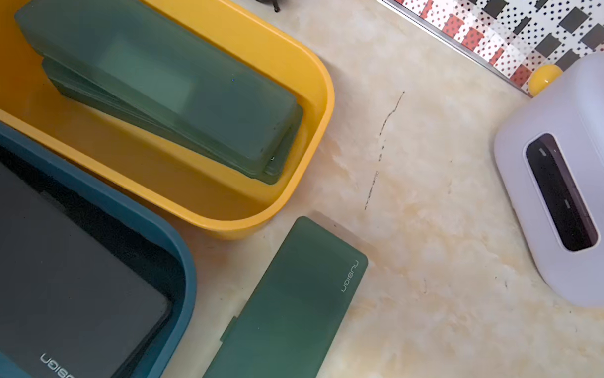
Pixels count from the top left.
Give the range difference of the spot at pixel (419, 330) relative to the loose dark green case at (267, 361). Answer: 4.8 centimeters
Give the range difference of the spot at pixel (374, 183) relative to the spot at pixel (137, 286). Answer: 12.3 centimeters
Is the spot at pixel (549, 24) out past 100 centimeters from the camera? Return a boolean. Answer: False
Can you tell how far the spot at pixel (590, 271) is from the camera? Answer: 27.0 centimeters
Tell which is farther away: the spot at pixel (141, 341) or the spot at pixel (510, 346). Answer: The spot at pixel (510, 346)
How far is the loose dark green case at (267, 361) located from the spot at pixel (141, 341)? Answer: 8.4 centimeters
